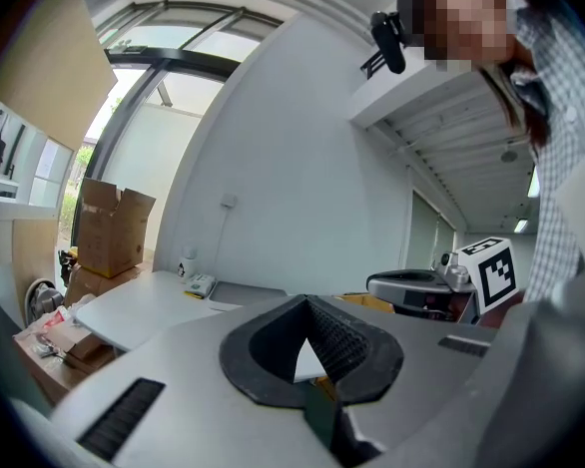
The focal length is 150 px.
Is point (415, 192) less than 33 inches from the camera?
no
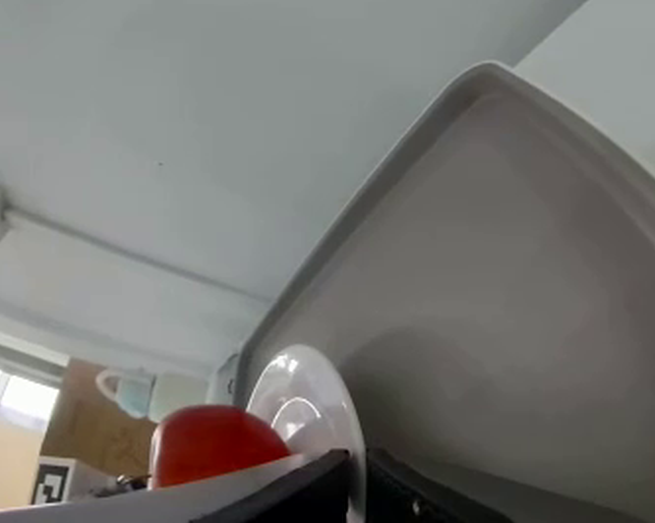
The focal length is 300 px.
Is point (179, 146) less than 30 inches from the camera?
yes
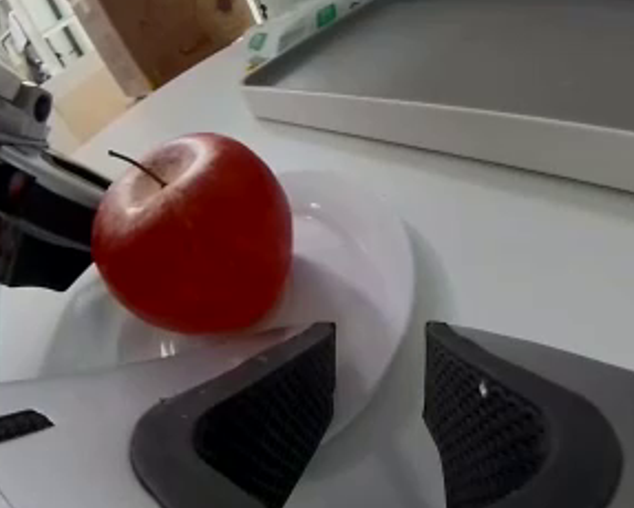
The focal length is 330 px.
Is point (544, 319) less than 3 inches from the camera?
no
